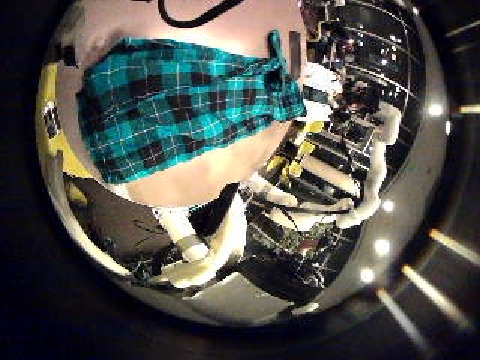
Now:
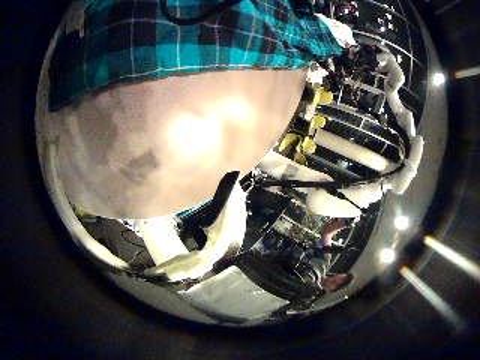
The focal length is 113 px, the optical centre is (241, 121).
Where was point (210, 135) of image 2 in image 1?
[225, 166]
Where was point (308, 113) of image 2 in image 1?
[298, 138]
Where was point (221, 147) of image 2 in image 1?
[228, 171]
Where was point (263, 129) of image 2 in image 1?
[251, 162]
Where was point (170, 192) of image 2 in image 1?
[200, 192]
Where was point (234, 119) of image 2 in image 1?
[237, 159]
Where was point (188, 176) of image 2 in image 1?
[210, 184]
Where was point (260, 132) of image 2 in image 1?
[249, 164]
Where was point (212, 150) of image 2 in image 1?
[224, 173]
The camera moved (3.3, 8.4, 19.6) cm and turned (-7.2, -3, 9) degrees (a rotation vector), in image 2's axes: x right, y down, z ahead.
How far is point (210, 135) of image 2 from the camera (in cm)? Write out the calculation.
Same point in image 1: (225, 166)
Lens distortion: small
Without the rotation = (225, 166) rotated by (7.2, 3, -9) degrees = (237, 152)
Parallax in x = 237 - 210 = 27 px
Pixels from centre = 237 - 241 = -4 px
Depth = (focal length * move right - pixels from centre * move ahead) / parallax = (113 * 3.3 - (-4) * 19.6) / 27 = (372.9 - (-78.4)) / 27 = 451.3 / 27 = 16.7 cm
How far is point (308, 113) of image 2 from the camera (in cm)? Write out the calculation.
Same point in image 1: (298, 138)
Lens distortion: too large to triangulate
Depth by eye: about 336.1 cm
